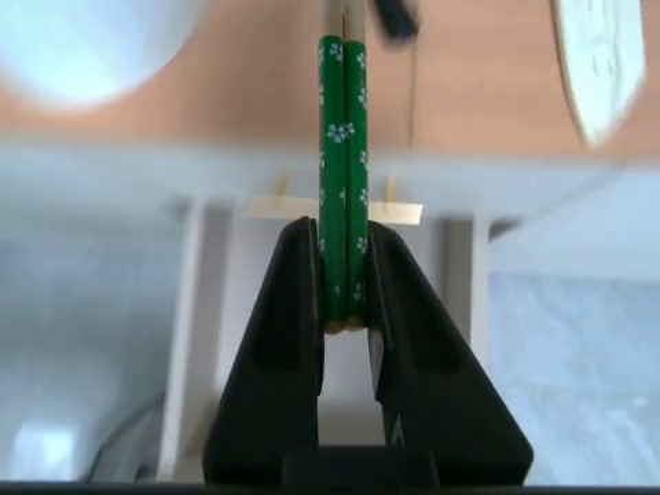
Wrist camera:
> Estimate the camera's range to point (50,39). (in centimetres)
That's 21.6 centimetres.
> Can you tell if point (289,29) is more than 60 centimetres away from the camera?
no
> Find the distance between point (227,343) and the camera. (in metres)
The depth is 0.651 metres.
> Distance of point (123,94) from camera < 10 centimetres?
no
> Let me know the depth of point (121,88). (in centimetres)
26.8 centimetres.
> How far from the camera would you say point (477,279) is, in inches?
Depth: 21.1 inches.
